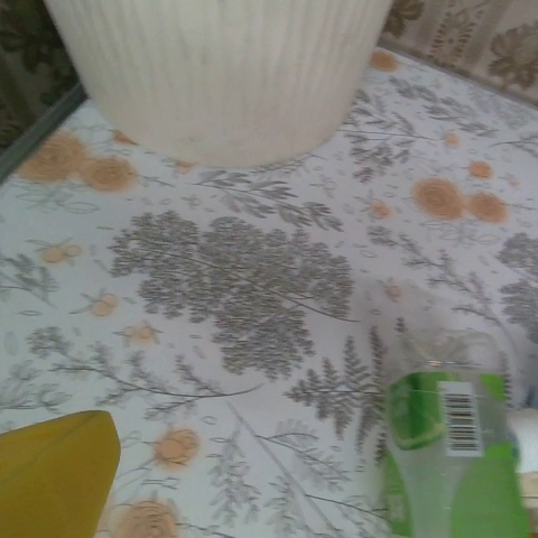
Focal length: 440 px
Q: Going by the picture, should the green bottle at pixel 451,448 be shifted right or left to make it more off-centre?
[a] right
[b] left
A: [a]
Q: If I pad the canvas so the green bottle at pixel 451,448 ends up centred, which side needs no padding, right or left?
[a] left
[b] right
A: [a]
